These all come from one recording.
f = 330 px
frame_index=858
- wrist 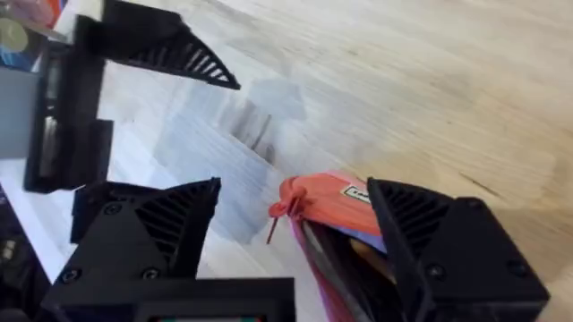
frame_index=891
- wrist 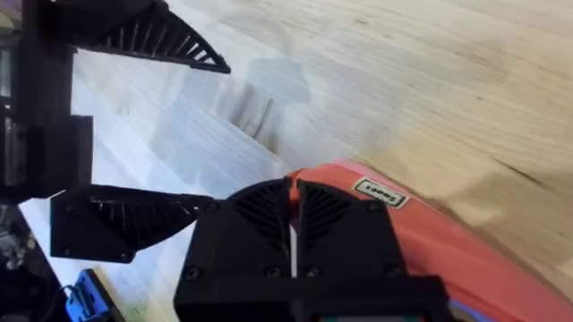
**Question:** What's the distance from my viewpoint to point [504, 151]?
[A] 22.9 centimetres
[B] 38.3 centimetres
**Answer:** A

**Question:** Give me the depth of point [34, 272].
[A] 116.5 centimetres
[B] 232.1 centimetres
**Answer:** B

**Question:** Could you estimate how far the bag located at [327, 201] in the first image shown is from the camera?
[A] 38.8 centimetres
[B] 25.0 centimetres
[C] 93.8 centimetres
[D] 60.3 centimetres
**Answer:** B

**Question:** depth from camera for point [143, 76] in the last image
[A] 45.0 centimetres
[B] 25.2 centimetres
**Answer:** A

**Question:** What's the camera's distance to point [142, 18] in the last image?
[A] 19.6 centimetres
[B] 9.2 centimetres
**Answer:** A

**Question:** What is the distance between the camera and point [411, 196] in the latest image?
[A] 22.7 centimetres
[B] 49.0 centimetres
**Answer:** A

